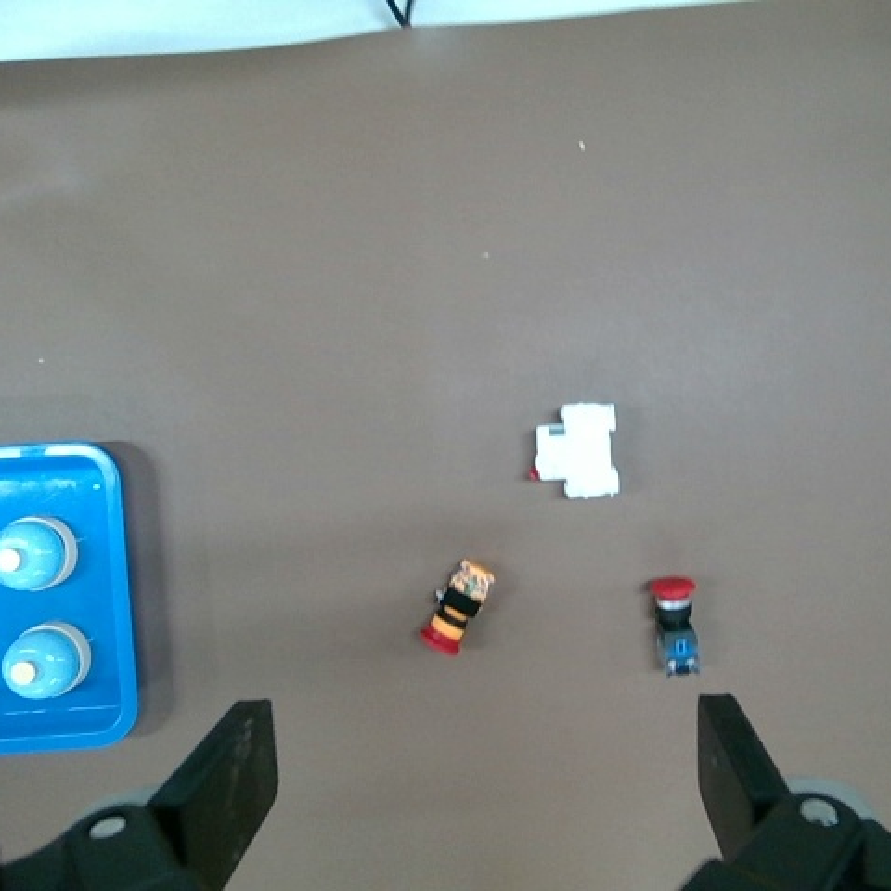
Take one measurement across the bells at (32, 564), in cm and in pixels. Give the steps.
Actual span ≈ 6.3 cm
Endpoints: (32, 516), (32, 591)
Apparent span = 591 - 516 = 75 px
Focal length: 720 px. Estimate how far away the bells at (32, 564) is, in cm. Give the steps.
Distance from the camera = focal length · actual span / apparent span = 720 · 6.3 / 75 = 60.5 cm
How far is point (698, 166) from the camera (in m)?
0.63
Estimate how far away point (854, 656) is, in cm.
64.1
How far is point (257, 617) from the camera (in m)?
0.64
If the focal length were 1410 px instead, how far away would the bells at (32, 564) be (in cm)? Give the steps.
Distance from the camera = focal length · actual span / apparent span = 1410 · 6.3 / 75 = 118.4 cm
